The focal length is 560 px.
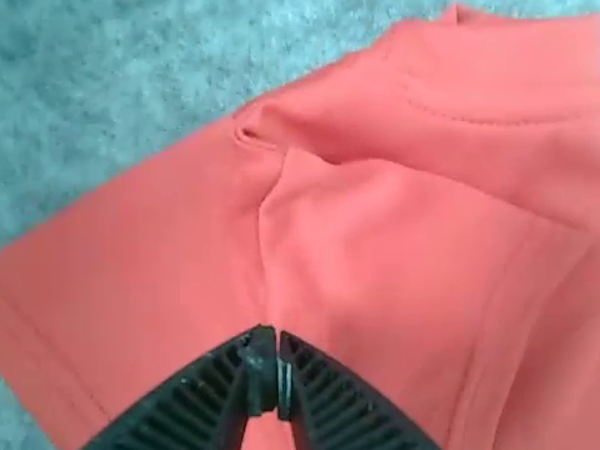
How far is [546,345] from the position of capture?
6.85 inches

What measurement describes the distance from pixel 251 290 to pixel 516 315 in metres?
0.083

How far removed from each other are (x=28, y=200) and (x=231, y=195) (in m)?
0.060

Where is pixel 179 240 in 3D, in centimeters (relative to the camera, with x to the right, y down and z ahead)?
(-3.8, 0.5, 17.6)

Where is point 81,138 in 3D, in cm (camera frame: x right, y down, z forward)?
(-6.5, -2.6, 17.1)

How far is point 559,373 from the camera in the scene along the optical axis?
0.571 feet

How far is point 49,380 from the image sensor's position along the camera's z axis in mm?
177

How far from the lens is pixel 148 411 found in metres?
0.097

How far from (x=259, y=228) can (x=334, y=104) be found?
0.042 meters

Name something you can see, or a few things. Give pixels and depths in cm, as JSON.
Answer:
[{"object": "red shirt", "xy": [403, 240], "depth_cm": 16.9}]

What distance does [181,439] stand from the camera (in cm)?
9.3

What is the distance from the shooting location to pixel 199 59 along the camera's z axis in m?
0.171

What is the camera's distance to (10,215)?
0.171 m

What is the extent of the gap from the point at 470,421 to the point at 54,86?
16.2cm

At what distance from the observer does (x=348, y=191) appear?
165 mm
